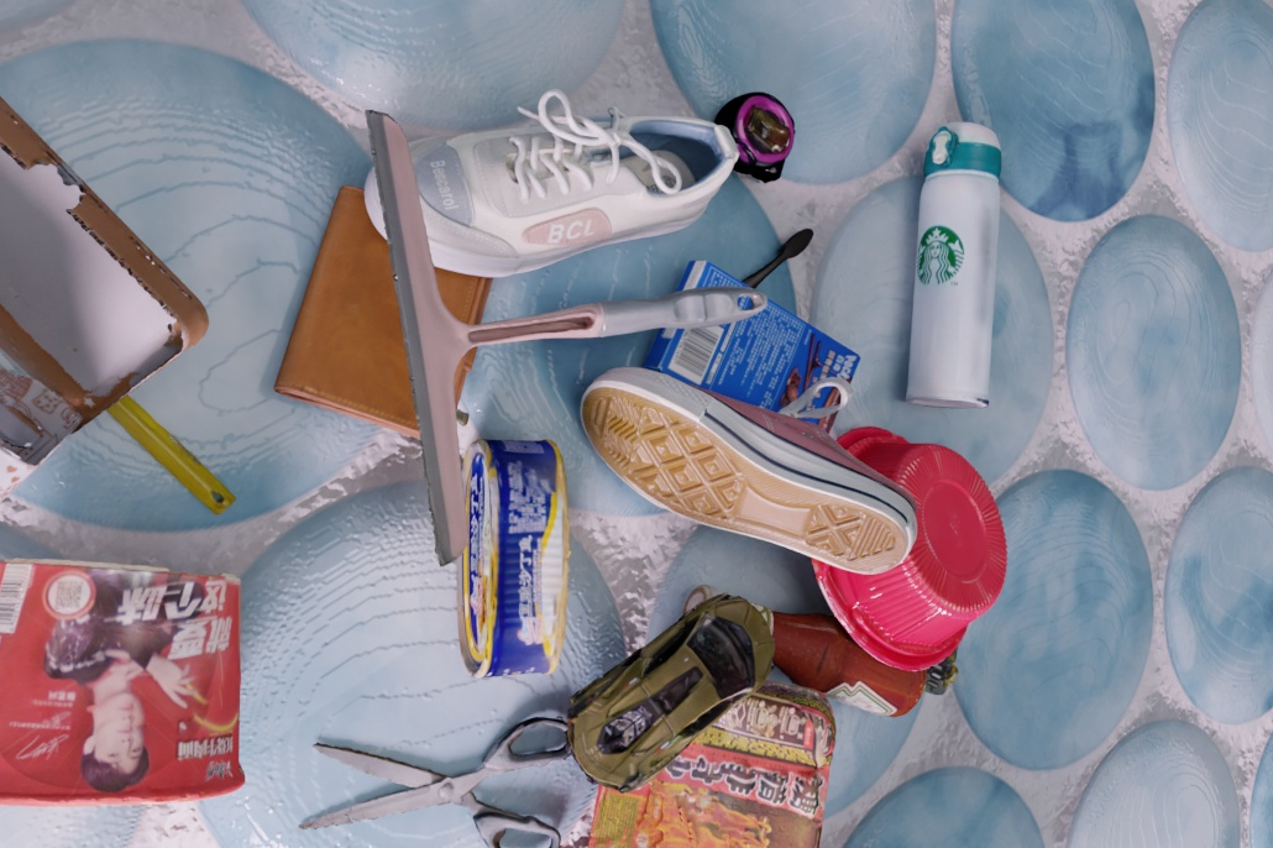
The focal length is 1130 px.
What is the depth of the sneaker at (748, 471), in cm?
77.5
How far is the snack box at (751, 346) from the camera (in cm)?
82.3
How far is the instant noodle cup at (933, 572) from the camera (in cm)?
86.2
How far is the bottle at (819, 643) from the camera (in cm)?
84.0
